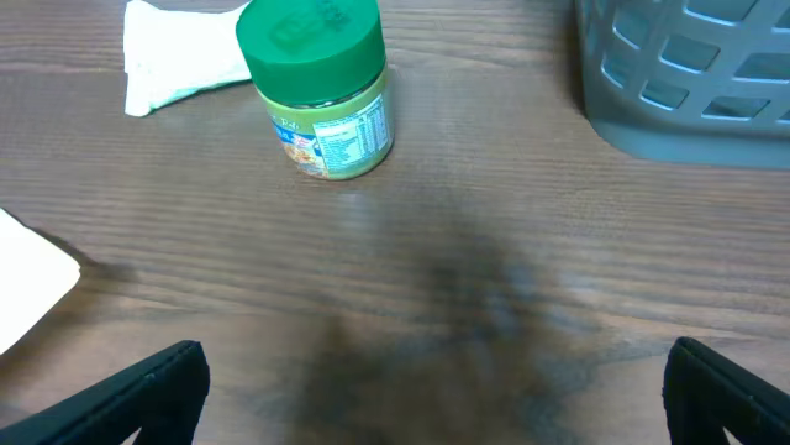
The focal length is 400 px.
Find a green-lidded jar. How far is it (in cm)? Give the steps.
Location: (311, 41)
Opposite edges: (260, 94), (388, 79)
Size in the image = sqrt((388 - 260)^2 + (94 - 79)^2) = 129 px
Real size: about 6.2 cm
Depth = focal length * real size / size in the image = 400 * 6.2 / 129 = 19.2 cm
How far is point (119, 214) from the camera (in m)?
0.234
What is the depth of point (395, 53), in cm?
29.3
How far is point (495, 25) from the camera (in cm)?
30.3
